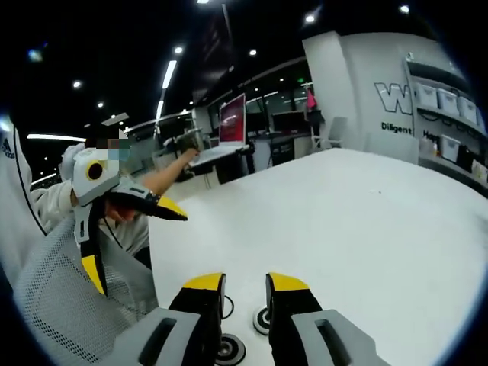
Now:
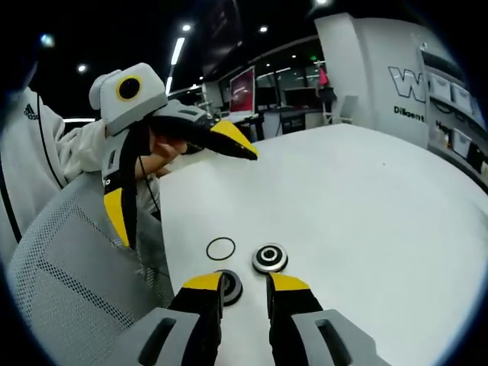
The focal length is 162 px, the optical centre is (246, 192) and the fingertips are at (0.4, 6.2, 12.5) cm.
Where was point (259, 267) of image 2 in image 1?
[261, 329]
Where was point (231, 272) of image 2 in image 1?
[232, 336]
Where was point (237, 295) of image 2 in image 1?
[240, 359]
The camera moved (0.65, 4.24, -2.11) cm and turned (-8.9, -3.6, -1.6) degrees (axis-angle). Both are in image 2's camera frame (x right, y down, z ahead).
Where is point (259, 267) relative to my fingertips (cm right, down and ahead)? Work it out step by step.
In image 1: (261, 329)
Lens distortion: too large to triangulate
Depth by eye ≈ 16.7 cm
Right of the camera ≈ 1.5 cm
Down from the camera ≈ 8.3 cm
From the fingertips = (right, down, depth) - fingertips = (1.5, 8.3, 16.7) - (0.4, 6.2, 12.5) = (1.1, 2.1, 4.2) cm
If I closed now, would that point be between the fingertips? no
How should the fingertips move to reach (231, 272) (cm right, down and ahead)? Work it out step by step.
In image 1: (232, 336)
Lens distortion: too large to triangulate
Depth by eye ≈ 16.5 cm
Right of the camera ≈ -1.7 cm
Down from the camera ≈ 8.9 cm
From the fingertips = (right, down, depth) - fingertips = (-1.7, 8.9, 16.5) - (0.4, 6.2, 12.5) = (-2.1, 2.7, 4.0) cm
If I closed now, would that point be between the fingertips? no
